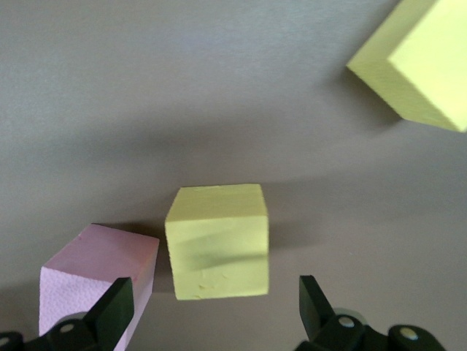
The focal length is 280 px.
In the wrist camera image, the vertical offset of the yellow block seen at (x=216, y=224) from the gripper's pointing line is 0.030 meters up.
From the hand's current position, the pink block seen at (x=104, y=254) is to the left.
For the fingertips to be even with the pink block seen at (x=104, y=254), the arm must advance 0.042 meters.
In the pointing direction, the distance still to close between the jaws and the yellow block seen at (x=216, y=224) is 0.009 meters.
